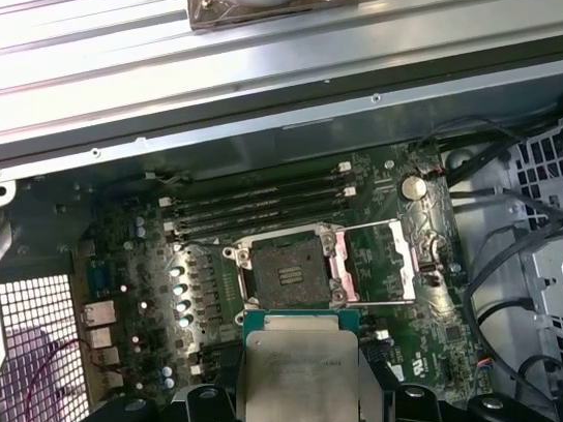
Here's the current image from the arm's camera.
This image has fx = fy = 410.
what depth is the cpu seen at (299, 378) at
I need it in inches. Tell me briefly.
About 6 inches from the camera.

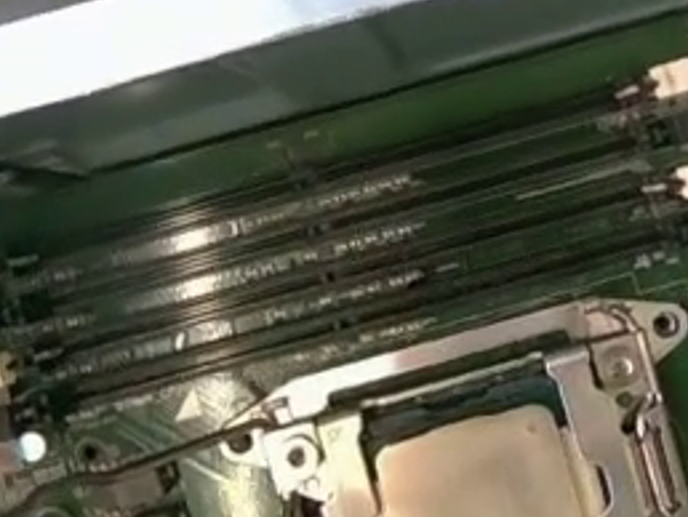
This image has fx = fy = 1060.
what depth is the cpu cover seen at (652, 443) at
I need it in inches. Tell me briefly.
About 9 inches from the camera.

